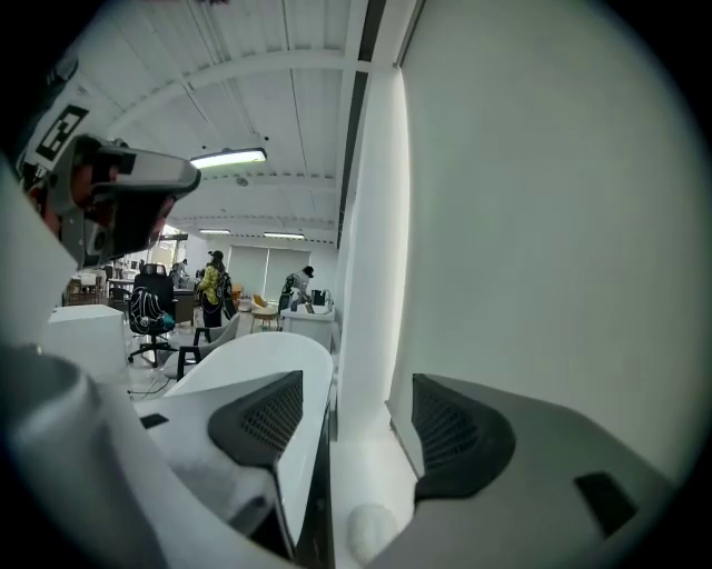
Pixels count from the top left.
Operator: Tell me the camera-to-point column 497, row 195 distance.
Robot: 0.19 m
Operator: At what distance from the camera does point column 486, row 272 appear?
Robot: 0.22 m
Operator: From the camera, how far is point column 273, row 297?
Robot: 5.02 m
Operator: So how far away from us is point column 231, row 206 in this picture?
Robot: 3.25 m
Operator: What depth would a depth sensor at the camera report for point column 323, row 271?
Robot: 5.19 m
